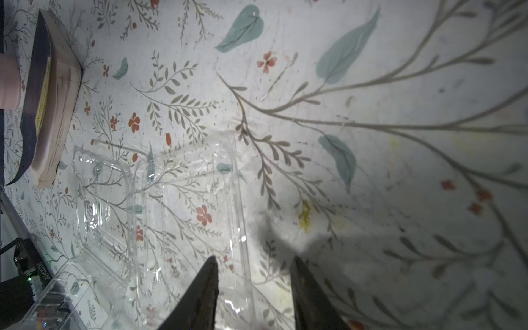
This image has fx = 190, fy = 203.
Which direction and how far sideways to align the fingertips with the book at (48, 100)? Left 23.5 cm
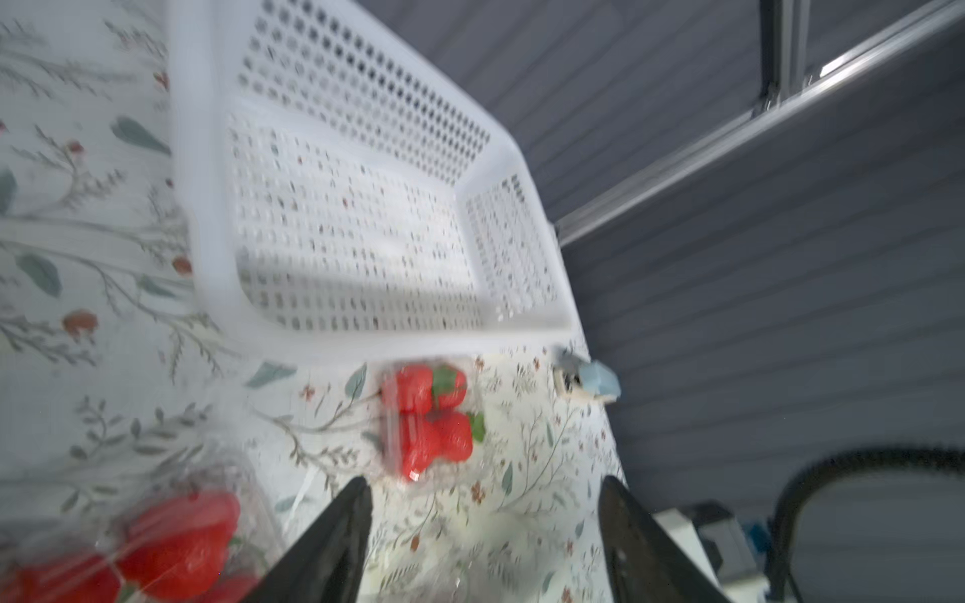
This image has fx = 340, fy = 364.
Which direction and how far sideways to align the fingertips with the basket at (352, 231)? Left 12.1 cm
